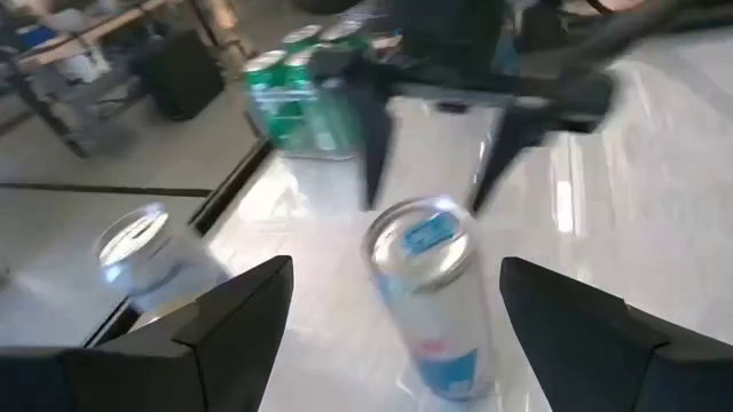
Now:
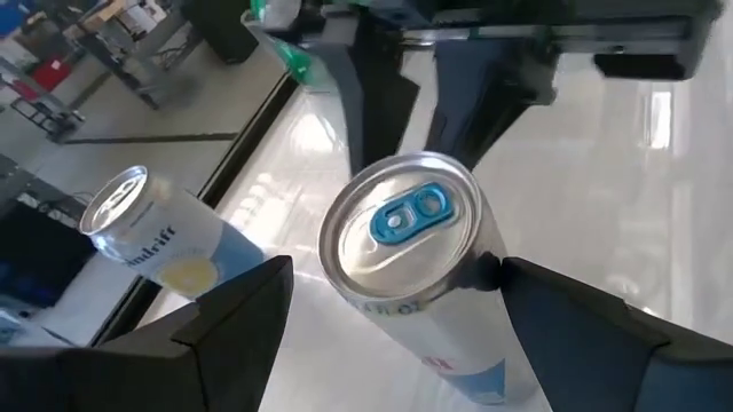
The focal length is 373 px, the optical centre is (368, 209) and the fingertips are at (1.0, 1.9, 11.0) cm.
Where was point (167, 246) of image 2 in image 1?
[175, 279]
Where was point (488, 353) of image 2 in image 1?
[466, 340]
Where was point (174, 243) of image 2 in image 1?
[181, 277]
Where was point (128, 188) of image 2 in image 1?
[145, 223]
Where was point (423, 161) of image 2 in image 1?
[431, 201]
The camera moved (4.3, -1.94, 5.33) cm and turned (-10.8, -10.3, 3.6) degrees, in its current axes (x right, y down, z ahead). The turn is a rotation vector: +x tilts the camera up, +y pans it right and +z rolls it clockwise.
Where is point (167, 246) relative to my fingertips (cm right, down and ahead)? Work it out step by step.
Same point in image 1: (175, 279)
Lens distortion: small
Corrected for the turn = (175, 279) rotated by (10.8, 10.3, -3.6) degrees = (258, 214)
Disparity in x = 258 − 167 = 91 px
Pixels from centre = 258 − 368 = -110 px
Depth = (focal length × move right − pixels from centre × move ahead) / disparity = (373 × 4.3 − (-110) × 5.33) / 91 = (1603.9 − (-586.3)) / 91 = 2190.2 / 91 = 24.1 cm
Right of the camera = (x − centre x) × depth / focal length = (167 − 368) × 24.1 / 373 = -13.0 cm
Down from the camera = (y − centre y) × depth / focal length = (246 − 209) × 24.1 / 373 = 2.4 cm
Offset = (right, down, depth) − fingertips = (-13.0, 2.4, 24.1) − (1.0, 1.9, 11.0) = (-14.0, 0.5, 13.1) cm
Between the fingers? no
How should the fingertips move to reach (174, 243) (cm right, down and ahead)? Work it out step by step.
Same point in image 1: (181, 277)
Lens distortion: small
Corrected for the turn = (181, 277) rotated by (10.8, 10.3, -3.6) degrees = (263, 212)
Disparity in x = 263 − 174 = 89 px
Pixels from centre = 263 − 368 = -105 px
Depth = (focal length × move right − pixels from centre × move ahead) / disparity = (373 × 4.3 − (-105) × 5.33) / 89 = (1603.9 − (-559.65)) / 89 = 2163.55 / 89 = 24.3 cm
Right of the camera ≈ -12.8 cm
Down from the camera ≈ 2.2 cm
Offset = (right, down, depth) − fingertips = (-12.8, 2.2, 24.3) − (1.0, 1.9, 11.0) = (-13.8, 0.3, 13.3) cm
Between the fingers? no
